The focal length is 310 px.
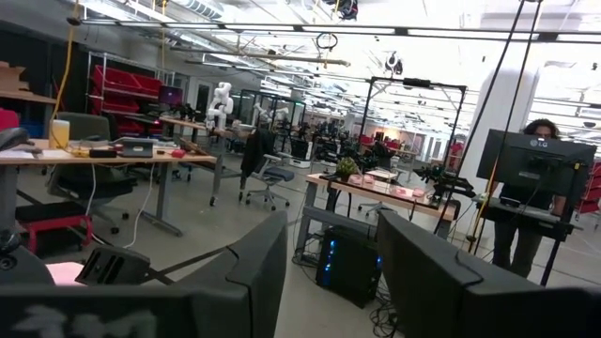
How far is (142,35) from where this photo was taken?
5221 mm

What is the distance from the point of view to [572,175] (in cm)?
188.4

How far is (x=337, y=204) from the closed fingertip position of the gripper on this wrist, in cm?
318.8

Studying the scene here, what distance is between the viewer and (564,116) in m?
4.457

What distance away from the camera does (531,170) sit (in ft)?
6.663

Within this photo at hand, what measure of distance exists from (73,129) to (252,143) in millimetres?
2052

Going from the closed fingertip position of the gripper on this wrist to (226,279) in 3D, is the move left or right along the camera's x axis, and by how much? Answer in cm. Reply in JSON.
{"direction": "left", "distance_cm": 2.5}

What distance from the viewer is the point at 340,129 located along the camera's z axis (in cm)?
533.2

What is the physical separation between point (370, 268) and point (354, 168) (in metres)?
0.866

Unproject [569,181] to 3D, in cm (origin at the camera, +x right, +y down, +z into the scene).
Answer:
(168.8, 6.8, 188.8)

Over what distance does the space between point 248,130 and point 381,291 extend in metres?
2.734

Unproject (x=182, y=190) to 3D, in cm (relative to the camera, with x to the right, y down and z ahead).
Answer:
(-167.1, 27.0, 423.5)

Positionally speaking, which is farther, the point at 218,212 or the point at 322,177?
the point at 218,212

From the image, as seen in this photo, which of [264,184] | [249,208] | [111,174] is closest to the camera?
[111,174]

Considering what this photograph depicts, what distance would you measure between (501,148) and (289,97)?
13.105 feet

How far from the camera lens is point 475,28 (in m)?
2.936

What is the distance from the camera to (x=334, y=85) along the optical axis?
5298 mm

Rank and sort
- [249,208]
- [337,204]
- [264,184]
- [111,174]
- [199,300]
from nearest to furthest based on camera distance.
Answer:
[199,300] < [111,174] < [337,204] < [249,208] < [264,184]

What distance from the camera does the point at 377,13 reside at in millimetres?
3890

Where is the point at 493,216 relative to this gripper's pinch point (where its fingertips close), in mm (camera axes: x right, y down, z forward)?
(1344, 304, 2014)

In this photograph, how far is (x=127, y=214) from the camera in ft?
9.859

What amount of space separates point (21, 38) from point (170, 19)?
1896 mm

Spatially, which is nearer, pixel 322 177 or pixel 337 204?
pixel 322 177

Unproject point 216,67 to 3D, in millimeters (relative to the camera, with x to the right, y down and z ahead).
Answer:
(-1577, -1914, 5571)

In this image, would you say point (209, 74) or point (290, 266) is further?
point (209, 74)

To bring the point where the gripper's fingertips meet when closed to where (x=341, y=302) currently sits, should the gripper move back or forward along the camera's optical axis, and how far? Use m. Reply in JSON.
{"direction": "forward", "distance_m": 2.205}

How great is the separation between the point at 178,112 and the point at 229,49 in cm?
174.6
